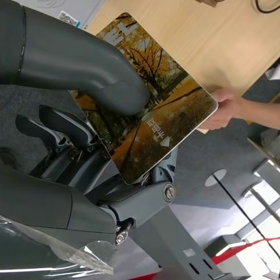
For the spot at x=18, y=145 versus the worktop @ x=224, y=41, the deeper object is the spot at x=18, y=145.
For the spot at x=139, y=232 versus the spot at x=255, y=11, the deeper object is the spot at x=139, y=232.
For the spot at x=277, y=111 versus the spot at x=2, y=106, the deeper object is the spot at x=2, y=106.
For the spot at x=15, y=137 versus the spot at x=246, y=61, the deeper object is the spot at x=15, y=137.
Taking depth into account, the spot at x=15, y=137 and the worktop @ x=224, y=41 are 1.188m apart.
